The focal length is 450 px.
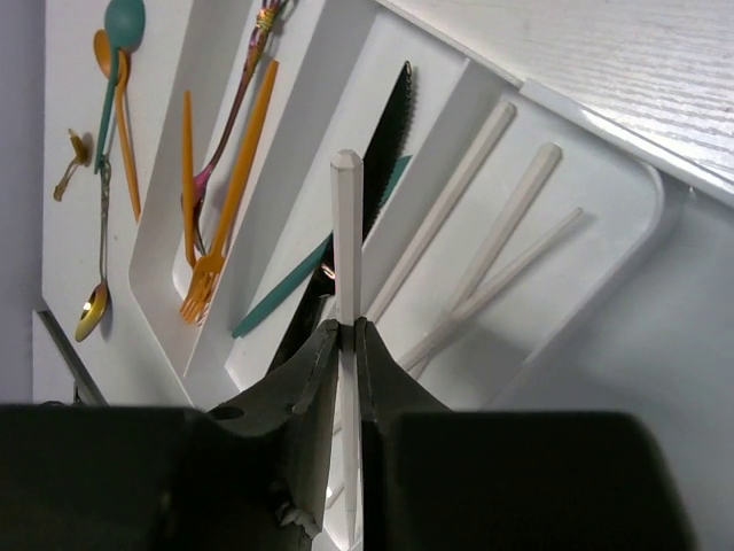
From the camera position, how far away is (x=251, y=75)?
0.266 meters

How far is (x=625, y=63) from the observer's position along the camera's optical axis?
0.149 meters

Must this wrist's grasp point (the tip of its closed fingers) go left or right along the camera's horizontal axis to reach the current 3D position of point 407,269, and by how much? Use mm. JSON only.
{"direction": "right", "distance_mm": 25}

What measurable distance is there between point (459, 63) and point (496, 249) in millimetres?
78

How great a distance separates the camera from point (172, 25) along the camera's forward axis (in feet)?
1.113

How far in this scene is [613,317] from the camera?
0.157m

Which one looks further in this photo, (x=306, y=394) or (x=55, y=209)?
(x=55, y=209)

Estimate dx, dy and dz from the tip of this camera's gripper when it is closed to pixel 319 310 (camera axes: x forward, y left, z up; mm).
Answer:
(103, 21, 1)

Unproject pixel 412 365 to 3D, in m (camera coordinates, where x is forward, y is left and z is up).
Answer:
(0.217, -0.022, -0.040)

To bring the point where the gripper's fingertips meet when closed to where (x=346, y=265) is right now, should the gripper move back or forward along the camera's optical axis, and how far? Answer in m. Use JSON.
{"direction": "back", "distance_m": 0.023}

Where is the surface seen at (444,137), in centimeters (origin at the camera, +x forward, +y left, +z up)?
(16.7, -2.9, 5.4)

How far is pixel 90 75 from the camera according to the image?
459 millimetres

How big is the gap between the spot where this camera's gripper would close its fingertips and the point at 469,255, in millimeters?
71

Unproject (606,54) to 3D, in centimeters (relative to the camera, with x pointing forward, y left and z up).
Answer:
(15.2, -8.2, 7.8)

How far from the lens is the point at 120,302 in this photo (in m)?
0.468

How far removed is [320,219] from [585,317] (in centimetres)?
14.5

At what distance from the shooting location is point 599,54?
154 mm

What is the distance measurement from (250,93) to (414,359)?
0.192 meters

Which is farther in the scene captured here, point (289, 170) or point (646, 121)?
point (289, 170)

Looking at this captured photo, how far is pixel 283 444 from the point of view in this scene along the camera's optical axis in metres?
0.054

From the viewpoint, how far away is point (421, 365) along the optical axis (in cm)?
21.4

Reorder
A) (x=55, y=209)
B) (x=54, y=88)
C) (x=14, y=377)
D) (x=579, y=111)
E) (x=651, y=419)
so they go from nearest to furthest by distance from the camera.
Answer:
(x=579, y=111)
(x=651, y=419)
(x=54, y=88)
(x=55, y=209)
(x=14, y=377)

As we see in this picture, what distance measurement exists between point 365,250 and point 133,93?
327 mm

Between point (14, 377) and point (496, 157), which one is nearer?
point (496, 157)

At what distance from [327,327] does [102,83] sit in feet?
1.456

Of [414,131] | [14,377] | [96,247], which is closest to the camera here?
[414,131]

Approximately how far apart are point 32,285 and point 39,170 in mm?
182
